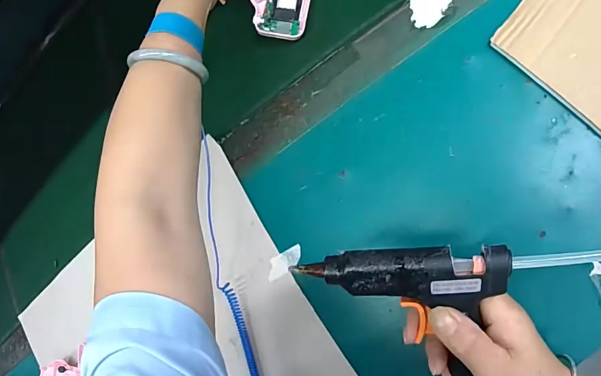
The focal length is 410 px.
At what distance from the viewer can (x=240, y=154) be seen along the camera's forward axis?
0.391m

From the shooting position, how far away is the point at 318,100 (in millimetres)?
366

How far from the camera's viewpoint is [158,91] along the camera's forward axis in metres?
0.280

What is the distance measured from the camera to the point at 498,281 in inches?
8.48

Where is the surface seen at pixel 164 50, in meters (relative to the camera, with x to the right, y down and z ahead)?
(-0.110, -0.103, 0.298)

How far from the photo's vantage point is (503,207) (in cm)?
29.6

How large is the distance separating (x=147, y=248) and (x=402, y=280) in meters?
0.155

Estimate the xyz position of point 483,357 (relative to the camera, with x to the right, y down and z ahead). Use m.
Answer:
(0.103, 0.105, 0.212)

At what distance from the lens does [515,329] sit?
0.711 feet

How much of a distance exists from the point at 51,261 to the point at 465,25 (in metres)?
0.614

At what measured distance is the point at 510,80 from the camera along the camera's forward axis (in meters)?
0.296

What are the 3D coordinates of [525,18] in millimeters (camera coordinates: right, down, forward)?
(188, -141, 287)

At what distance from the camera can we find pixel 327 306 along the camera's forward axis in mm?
349

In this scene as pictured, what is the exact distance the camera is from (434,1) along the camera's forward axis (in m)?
0.331

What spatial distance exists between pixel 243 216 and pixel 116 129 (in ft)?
0.508
